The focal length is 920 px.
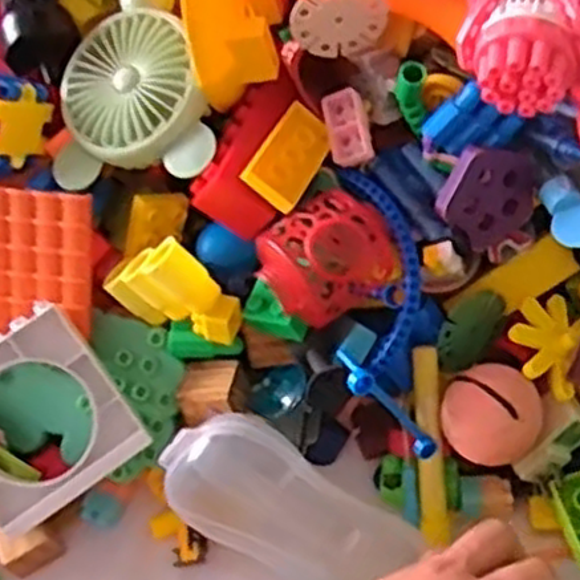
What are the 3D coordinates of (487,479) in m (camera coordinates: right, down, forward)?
(0.119, 0.114, 0.547)

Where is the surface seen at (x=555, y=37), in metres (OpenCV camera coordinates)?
(0.119, -0.113, 0.406)

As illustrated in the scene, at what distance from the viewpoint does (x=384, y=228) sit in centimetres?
49.6

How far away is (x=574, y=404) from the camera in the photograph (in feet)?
1.693

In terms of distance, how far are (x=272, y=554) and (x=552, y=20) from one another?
1.051 feet

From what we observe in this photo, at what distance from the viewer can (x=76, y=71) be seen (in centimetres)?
54.1

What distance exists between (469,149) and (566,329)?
12.3cm

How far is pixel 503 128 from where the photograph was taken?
0.495 metres

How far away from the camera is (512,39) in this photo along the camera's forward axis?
408mm

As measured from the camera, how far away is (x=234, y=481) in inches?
19.95

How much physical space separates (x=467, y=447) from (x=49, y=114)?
30.5 centimetres

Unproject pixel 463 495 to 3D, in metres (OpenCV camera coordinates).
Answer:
(0.105, 0.123, 0.546)

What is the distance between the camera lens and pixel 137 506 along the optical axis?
0.563 m

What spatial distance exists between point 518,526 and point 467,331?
0.122m

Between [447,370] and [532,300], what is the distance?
0.066 meters

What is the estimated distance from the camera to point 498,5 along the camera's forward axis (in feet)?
1.369

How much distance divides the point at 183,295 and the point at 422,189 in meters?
0.144

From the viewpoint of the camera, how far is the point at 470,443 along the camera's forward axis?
50.5 cm
